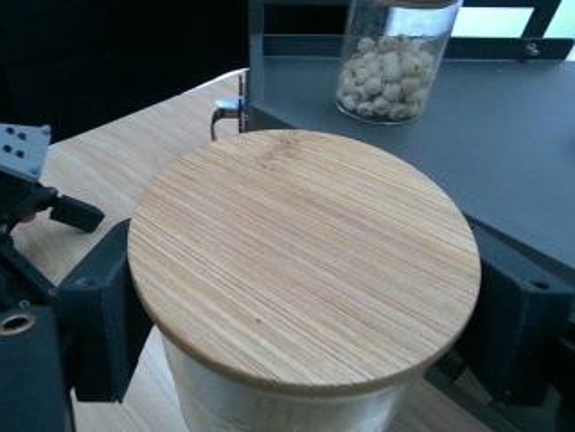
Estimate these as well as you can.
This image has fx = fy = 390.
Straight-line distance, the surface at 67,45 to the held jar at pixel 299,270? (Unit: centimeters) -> Between the surface at 67,45 and the held jar at pixel 299,270, the distance is 118.4 cm.
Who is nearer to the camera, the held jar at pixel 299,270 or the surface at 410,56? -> Of the held jar at pixel 299,270 and the surface at 410,56, nearest the camera position is the held jar at pixel 299,270.
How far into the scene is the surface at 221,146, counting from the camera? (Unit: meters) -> The depth of the surface at 221,146 is 0.093 m.
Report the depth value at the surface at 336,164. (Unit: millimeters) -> From the lens, the surface at 336,164 is about 91 mm away.
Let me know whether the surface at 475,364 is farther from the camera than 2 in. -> Yes
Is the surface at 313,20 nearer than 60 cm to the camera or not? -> No
